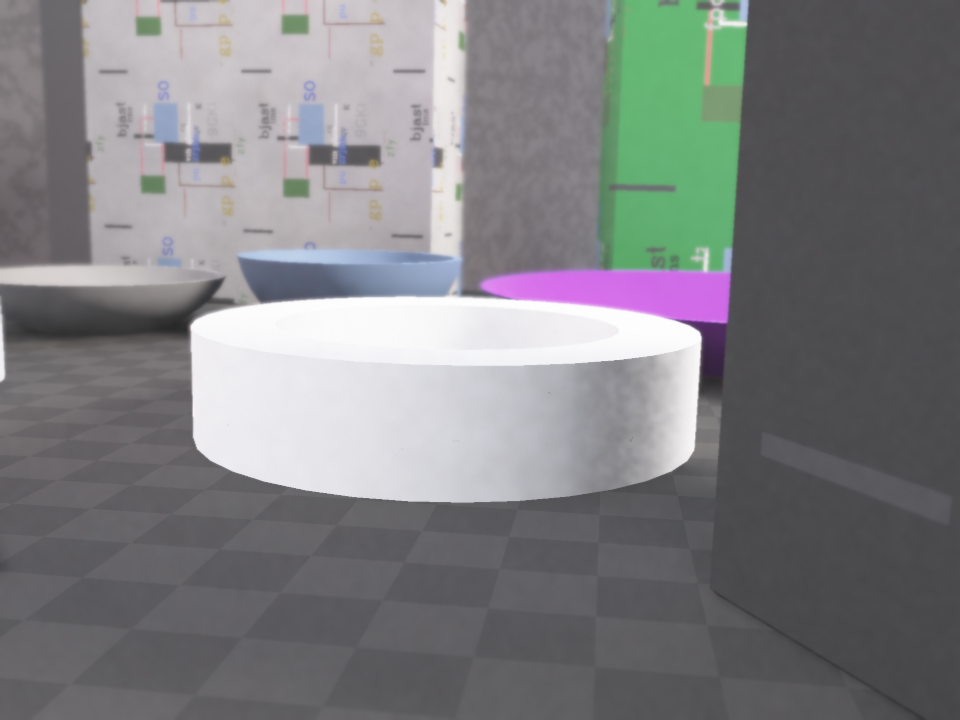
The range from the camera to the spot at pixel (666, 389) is 189 millimeters.
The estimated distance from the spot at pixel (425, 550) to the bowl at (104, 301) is 221 millimeters.
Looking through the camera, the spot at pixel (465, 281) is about 4344 millimeters away.
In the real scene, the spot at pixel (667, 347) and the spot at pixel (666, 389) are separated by 9 millimeters, point to point.
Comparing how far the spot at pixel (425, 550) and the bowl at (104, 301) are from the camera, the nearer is the spot at pixel (425, 550).
